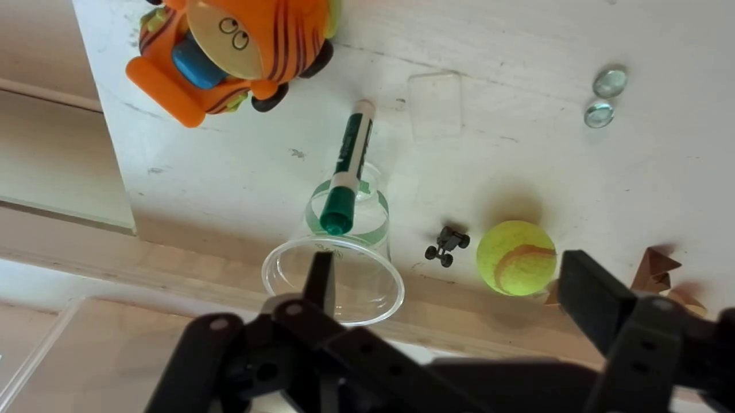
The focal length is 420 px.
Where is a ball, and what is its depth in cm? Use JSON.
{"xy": [516, 257], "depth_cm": 32.4}
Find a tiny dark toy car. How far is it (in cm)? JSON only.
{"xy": [446, 246], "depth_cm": 37.8}
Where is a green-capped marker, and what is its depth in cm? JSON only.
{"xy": [348, 166], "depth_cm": 24.8}
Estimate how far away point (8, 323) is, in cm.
41.0
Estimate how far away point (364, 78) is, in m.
0.29
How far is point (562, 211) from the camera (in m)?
0.35
